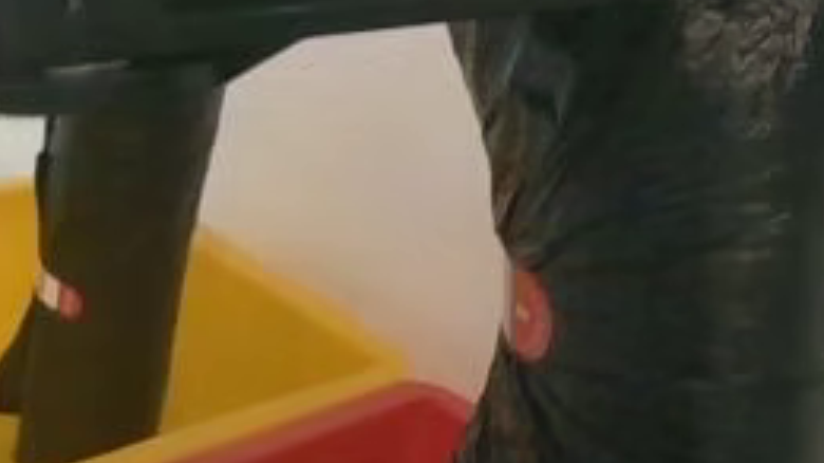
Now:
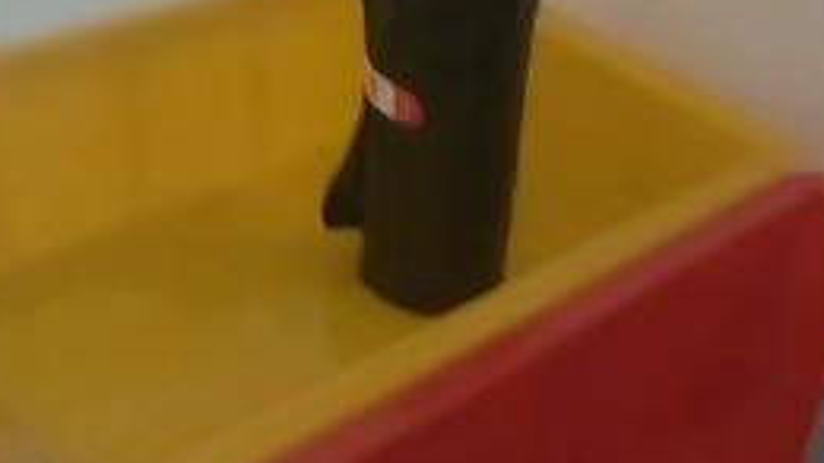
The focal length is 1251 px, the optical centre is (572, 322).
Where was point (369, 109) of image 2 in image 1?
[35, 303]
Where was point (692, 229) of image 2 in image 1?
[306, 418]
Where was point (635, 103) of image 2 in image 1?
[282, 319]
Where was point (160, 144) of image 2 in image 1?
out of view
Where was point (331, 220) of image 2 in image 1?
out of view
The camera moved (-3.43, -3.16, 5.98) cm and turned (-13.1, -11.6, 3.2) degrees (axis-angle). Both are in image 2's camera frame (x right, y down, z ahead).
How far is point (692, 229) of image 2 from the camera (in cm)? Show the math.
In image 1: (306, 418)
Lens distortion: small
Corrected for the turn = (306, 418) rotated by (13.1, 11.6, -3.2) degrees = (561, 138)
Shift in x = 561 − 692 = -131 px
Pixels from centre = 561 − 572 = -11 px
Depth = (focal length × move right − pixels from centre × move ahead) / shift = (1251 × (-3.43) − (-11) × 5.98) / (-131) = (-4290.93 − (-65.78)) / (-131) = -4225.15 / (-131) = 32.3 cm
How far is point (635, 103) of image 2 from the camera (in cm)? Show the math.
In image 1: (282, 319)
Lens distortion: small
Corrected for the turn = (282, 319) rotated by (13.1, 11.6, -3.2) degrees = (529, 40)
Shift in x = 529 − 635 = -106 px
Pixels from centre = 529 − 572 = -43 px
Depth = (focal length × move right − pixels from centre × move ahead) / shift = (1251 × (-3.43) − (-43) × 5.98) / (-106) = (-4290.93 − (-257.14)) / (-106) = -4033.79 / (-106) = 38.1 cm
